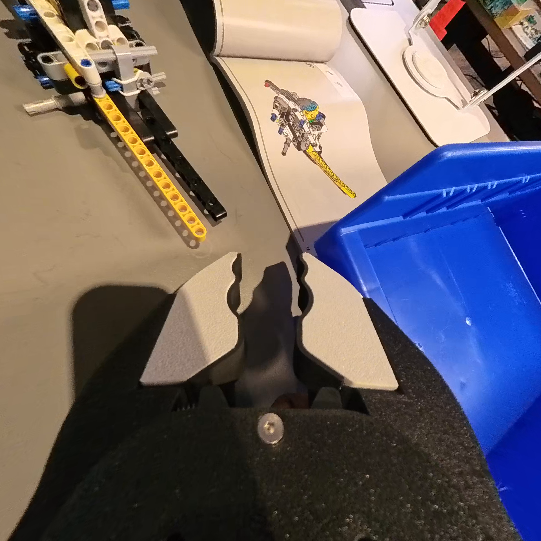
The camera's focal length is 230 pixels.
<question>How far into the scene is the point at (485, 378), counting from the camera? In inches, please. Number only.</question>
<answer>7.8</answer>
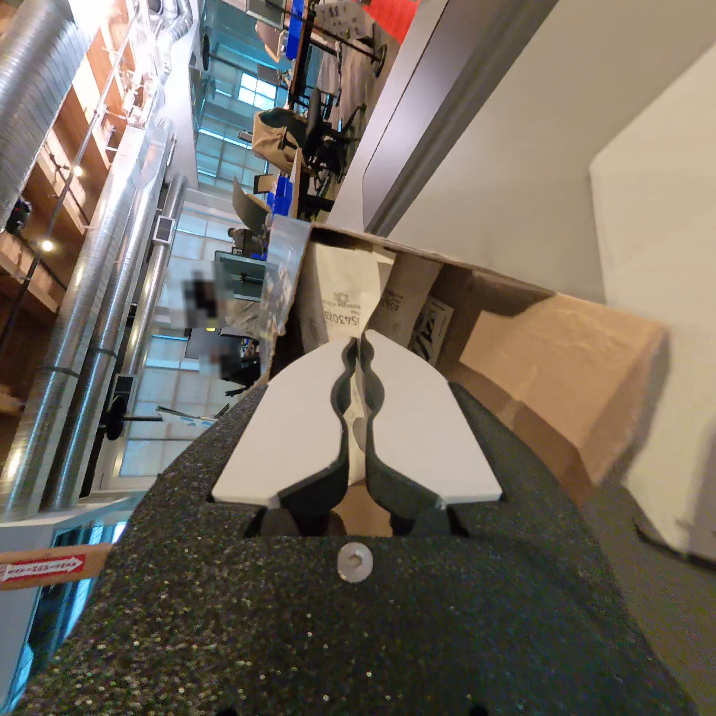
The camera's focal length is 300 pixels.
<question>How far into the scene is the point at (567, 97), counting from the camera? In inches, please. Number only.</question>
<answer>4.9</answer>
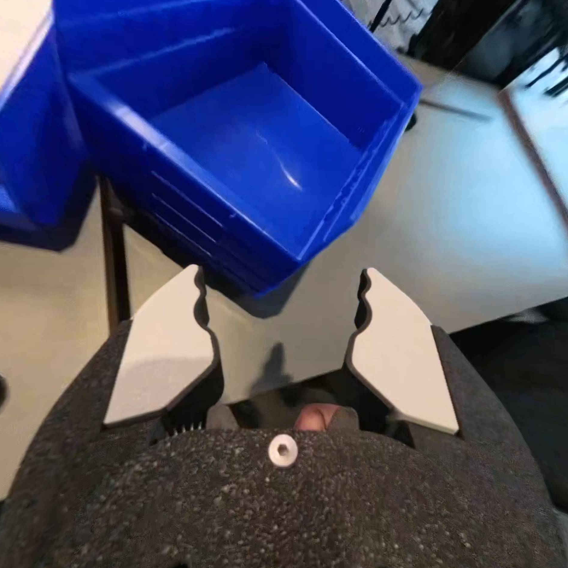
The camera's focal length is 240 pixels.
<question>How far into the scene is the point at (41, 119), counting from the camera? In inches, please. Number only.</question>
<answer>5.9</answer>
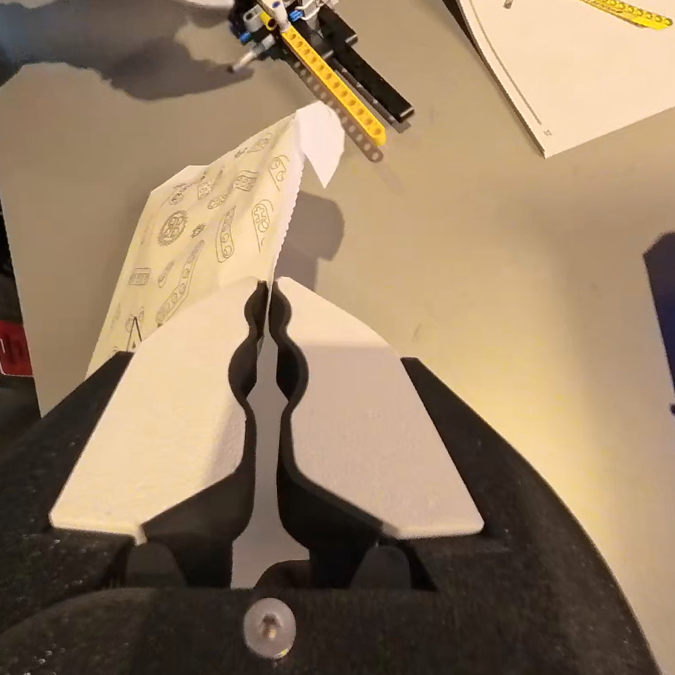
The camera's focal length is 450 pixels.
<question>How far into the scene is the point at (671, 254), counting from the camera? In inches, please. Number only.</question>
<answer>8.6</answer>
